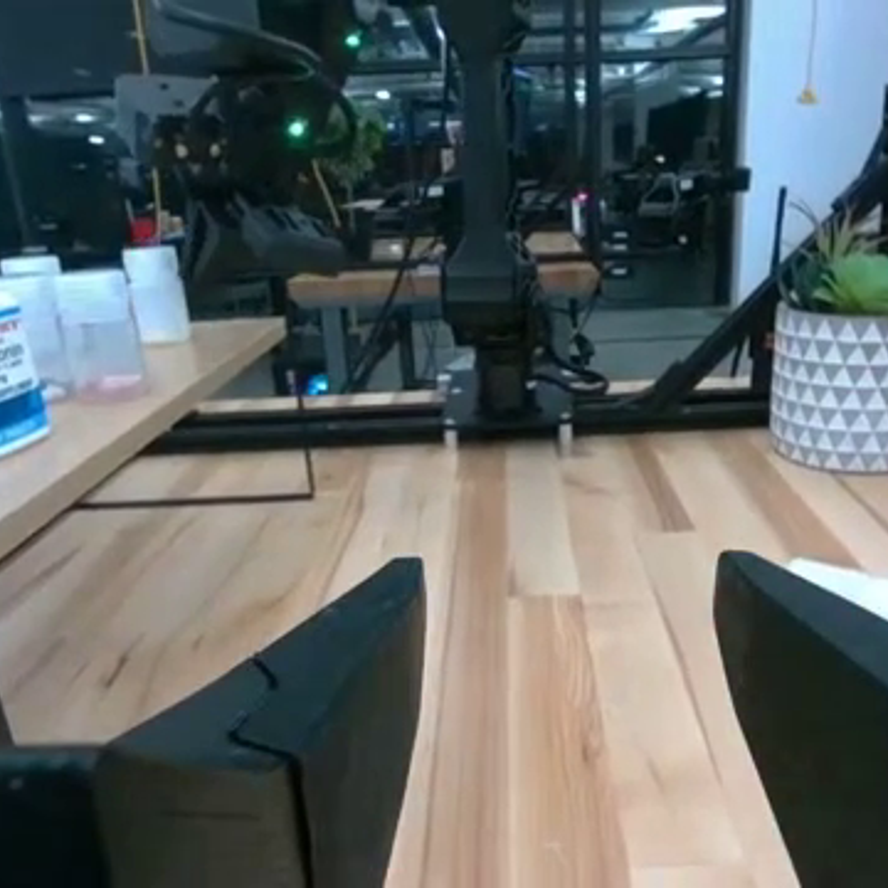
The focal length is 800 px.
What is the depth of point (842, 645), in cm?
7.6
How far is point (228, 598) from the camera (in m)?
0.503
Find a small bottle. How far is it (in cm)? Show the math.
Location: (94, 292)
Edges: (67, 342), (137, 328)
Apparent span = sqrt((137 - 67)^2 + (342 - 328)^2) = 71 px
Actual span ≈ 3.3 cm
Depth = focal length * actual span / apparent span = 800 * 3.3 / 71 = 37.2 cm
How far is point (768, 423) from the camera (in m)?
0.756
